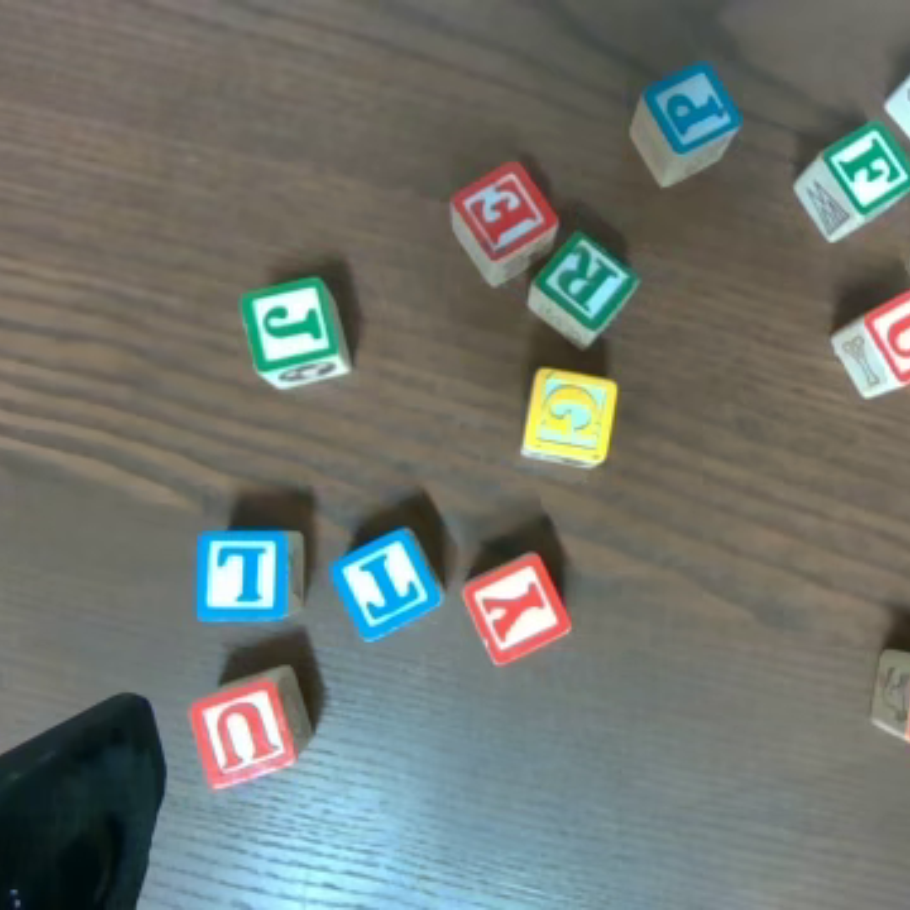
If this photo were rotated 180 degrees, would the cube at column 858, row 178 end up right of centre? -> no
In standard image coordinates, where y grows downward, which of the red-lettered block at column 516, row 605 or the cube at column 858, row 178 has the larger y value? -> the red-lettered block
To increase the gap between the red-lettered block at column 516, row 605 and the cube at column 858, row 178 by moving only the red-lettered block at column 516, row 605, do I sweep it left or right in the image? -> left
Which side of the photo, bottom or top, should a crop start from so that the red-lettered block at column 516, row 605 disappears before the cube at column 858, row 178? -> bottom
